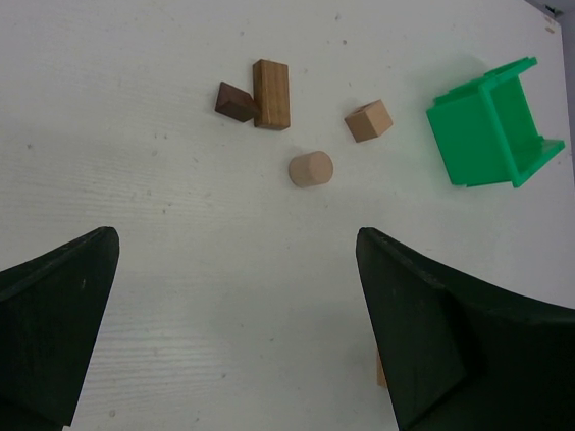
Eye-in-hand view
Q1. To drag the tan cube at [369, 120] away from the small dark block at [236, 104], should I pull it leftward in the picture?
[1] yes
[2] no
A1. [2]

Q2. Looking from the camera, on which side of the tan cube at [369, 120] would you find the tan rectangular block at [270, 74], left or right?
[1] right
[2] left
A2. [2]

